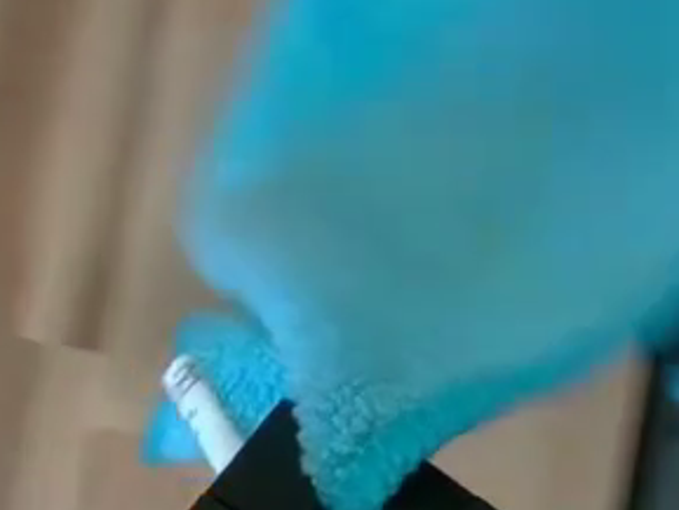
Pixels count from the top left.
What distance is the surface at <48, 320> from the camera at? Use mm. 378
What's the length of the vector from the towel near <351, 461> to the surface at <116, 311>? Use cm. 33.0
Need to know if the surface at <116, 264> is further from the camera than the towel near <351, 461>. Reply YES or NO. YES
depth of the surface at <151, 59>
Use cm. 40.0
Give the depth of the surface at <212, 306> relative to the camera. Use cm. 40.3
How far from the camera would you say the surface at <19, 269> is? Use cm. 37.5
